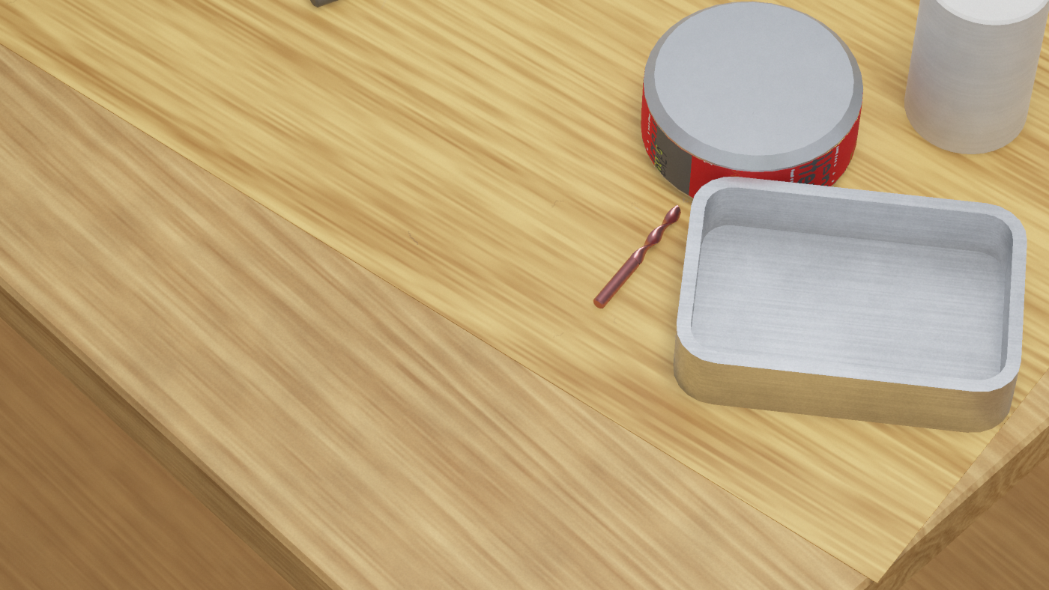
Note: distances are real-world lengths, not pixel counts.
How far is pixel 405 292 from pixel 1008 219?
0.229 metres

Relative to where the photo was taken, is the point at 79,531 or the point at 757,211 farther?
the point at 79,531

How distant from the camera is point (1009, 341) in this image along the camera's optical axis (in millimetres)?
1225

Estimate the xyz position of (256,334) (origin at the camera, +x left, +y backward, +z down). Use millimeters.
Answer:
(101, -1257, 15)

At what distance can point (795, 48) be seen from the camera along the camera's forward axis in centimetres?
129.6

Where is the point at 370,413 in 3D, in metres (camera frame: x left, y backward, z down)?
(0.057, -1.236, 0.044)

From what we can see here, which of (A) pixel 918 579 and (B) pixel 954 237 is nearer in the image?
(B) pixel 954 237

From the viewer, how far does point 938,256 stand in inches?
50.29

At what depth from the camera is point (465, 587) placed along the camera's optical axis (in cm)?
119.2

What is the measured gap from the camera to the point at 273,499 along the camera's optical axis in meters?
1.214

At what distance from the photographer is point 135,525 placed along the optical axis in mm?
2294

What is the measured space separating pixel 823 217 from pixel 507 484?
0.542 ft

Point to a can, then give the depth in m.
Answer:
(750, 98), 1.281 m

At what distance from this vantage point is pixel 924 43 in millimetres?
1278

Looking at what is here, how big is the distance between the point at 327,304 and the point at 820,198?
0.191 m

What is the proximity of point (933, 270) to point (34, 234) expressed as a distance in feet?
1.131

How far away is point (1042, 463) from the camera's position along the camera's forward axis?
91.77 inches

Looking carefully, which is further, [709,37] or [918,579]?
[918,579]
